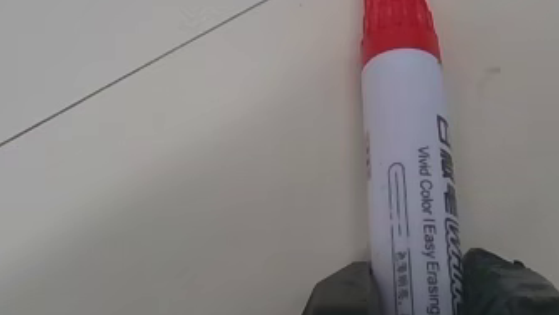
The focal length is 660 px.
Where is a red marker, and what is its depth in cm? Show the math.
Pixel: (409, 154)
Endpoints: (373, 271), (460, 267)
Apparent span = √((460 - 373)² + (271 - 267)²) = 87 px
True span ≈ 1.2 cm
Distance = focal length × true span / apparent span = 660 × 1.2 / 87 = 9.1 cm
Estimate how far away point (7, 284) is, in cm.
11.2
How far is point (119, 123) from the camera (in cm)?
12.3
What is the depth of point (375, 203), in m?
0.10
